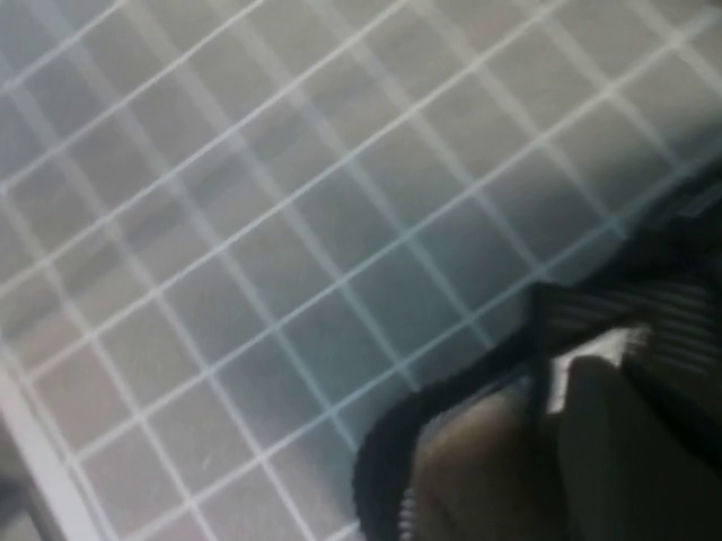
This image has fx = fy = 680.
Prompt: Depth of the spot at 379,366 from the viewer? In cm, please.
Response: Roughly 30.9 cm.

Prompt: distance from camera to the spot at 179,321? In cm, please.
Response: The depth is 32.4 cm.

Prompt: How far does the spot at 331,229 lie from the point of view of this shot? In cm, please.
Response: Maybe 32.2 cm.

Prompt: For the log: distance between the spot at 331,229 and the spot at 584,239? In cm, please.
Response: Approximately 11.6 cm.

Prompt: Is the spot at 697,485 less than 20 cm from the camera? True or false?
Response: True.

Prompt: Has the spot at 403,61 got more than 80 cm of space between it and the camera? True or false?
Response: False.

